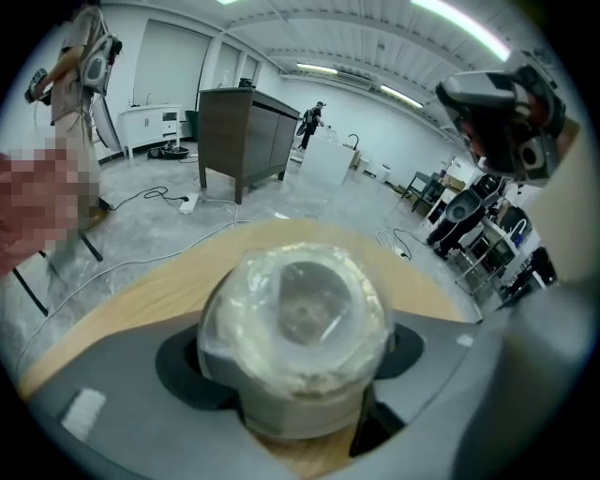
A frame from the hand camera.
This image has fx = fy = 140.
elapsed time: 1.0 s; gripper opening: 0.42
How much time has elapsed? 1.0 s
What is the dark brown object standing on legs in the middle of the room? It is a wooden cabinet.
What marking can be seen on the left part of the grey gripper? A whitish rectangular patch
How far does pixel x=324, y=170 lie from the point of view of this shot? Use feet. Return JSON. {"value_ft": 7}
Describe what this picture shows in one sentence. A wide, fisheye view from a gripper shows a clear, rounded container between its dark jaws above a wooden surface, with people and furniture in a bright workroom behind.
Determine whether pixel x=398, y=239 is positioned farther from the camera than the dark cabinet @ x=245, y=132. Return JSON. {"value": true}
